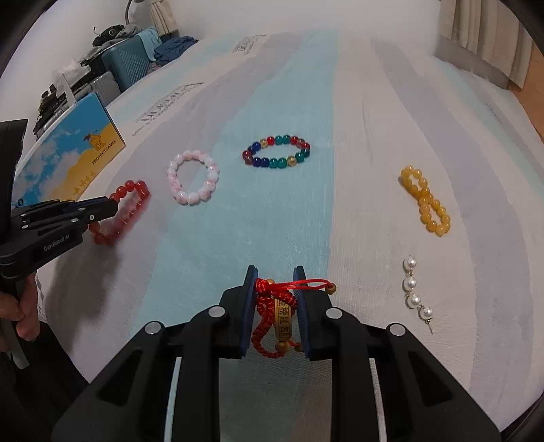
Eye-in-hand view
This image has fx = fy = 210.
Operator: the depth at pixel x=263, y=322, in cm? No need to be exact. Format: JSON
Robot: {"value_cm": 10}
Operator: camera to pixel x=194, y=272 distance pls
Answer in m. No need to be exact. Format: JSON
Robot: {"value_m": 0.16}
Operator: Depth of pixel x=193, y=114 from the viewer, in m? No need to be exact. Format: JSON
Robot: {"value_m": 0.31}
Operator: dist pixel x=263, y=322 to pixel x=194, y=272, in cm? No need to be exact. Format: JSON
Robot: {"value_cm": 8}
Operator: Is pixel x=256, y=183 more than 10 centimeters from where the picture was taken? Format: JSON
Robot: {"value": true}
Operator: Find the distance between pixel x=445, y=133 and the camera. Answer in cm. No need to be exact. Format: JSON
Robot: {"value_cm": 25}
